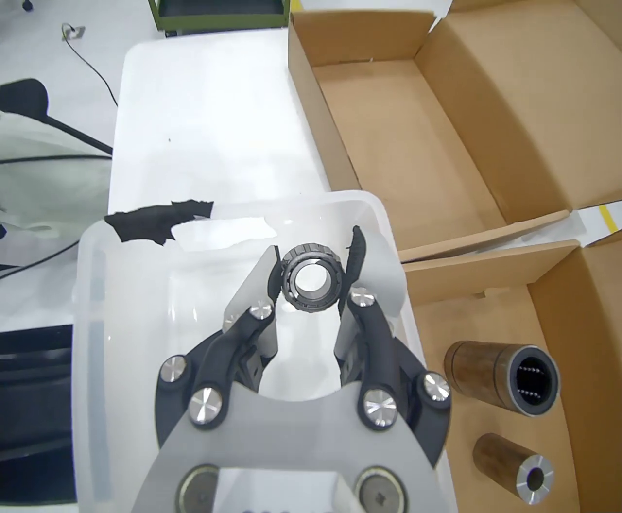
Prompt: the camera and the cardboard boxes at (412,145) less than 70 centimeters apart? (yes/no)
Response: Yes.

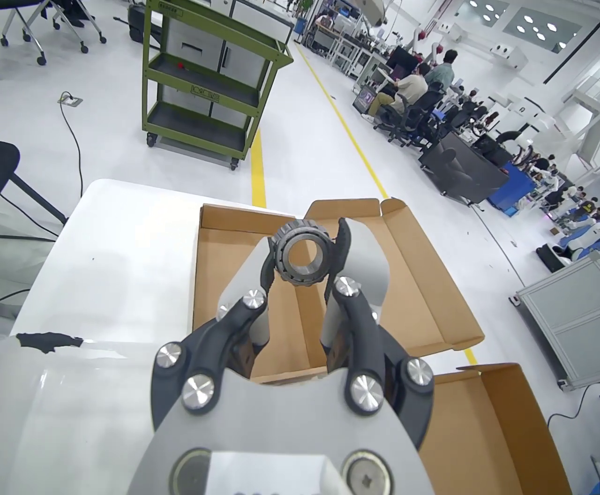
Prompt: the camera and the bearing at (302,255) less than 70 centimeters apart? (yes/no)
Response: Yes.

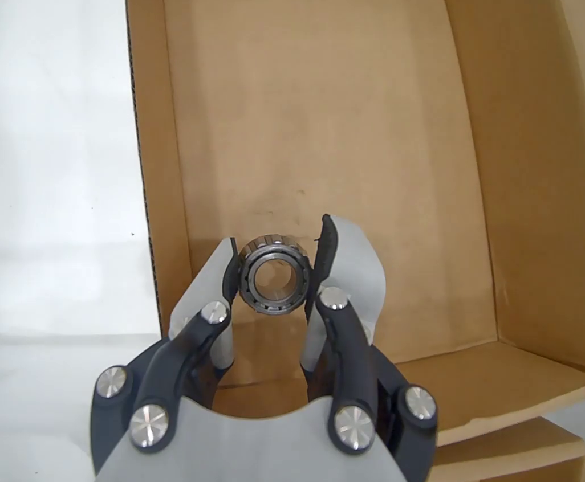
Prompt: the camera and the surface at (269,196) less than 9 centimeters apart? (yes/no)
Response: No.

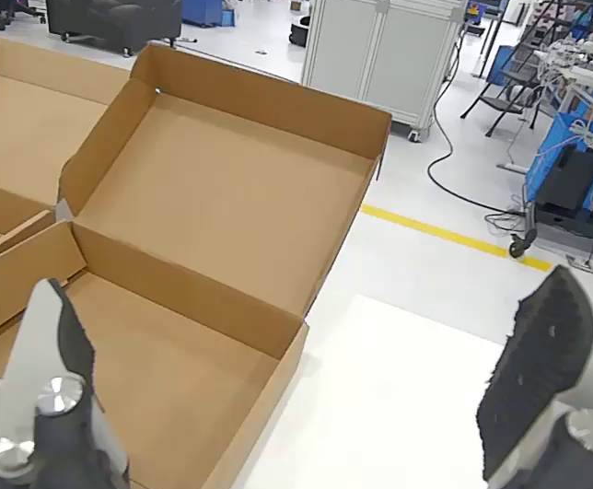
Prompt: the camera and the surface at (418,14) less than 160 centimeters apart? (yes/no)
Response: No.

